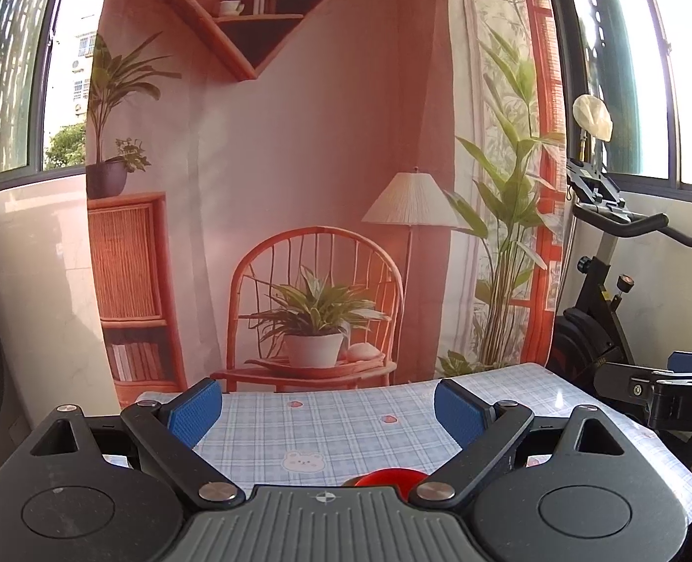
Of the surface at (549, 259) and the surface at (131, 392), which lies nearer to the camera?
the surface at (131, 392)
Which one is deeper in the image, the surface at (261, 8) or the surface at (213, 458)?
the surface at (261, 8)
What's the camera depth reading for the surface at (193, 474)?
about 6.2 centimeters
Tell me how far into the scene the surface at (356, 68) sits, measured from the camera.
about 66.9 centimeters
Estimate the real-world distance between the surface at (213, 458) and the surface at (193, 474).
about 49.7 centimeters
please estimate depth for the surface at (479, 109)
about 74.5 centimeters
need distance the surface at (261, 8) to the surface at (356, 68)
about 24.1 centimeters
